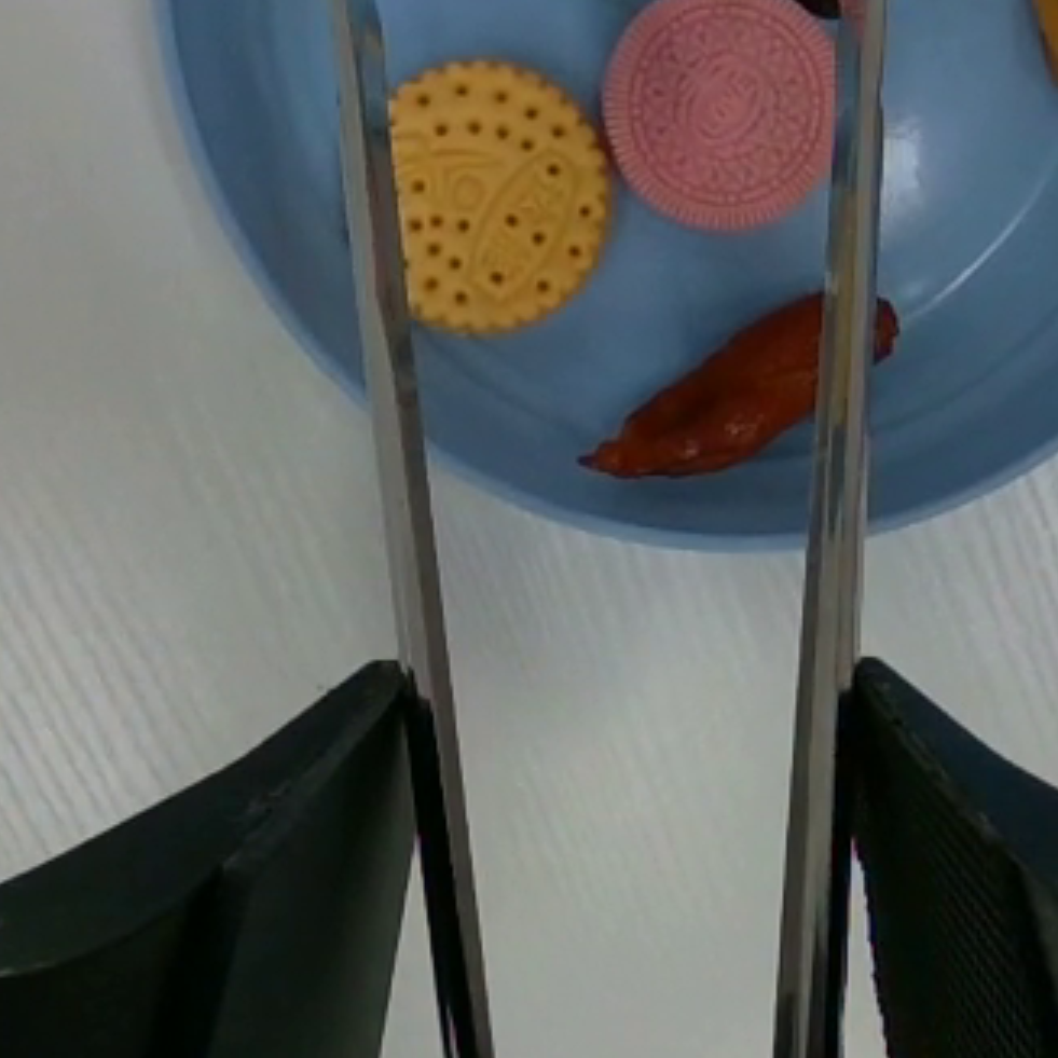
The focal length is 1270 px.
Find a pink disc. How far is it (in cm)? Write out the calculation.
Location: (719, 105)
Opposite edges: (603, 105), (833, 105)
Span in the image = 833 - 603 = 230 px
Physical span ≈ 4.2 cm
Distance = focal length · physical span / span in the image = 1270 · 4.2 / 230 = 23.2 cm
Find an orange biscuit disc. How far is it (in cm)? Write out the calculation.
Location: (496, 192)
Opposite edges: (492, 61), (518, 325)
Span in the image = √((518 - 492)² + (325 - 61)²) = 265 px
Physical span ≈ 4.6 cm
Distance = focal length · physical span / span in the image = 1270 · 4.6 / 265 = 22.0 cm
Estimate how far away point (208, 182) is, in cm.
21.0
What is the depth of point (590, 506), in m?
0.225
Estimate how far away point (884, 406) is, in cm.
24.3
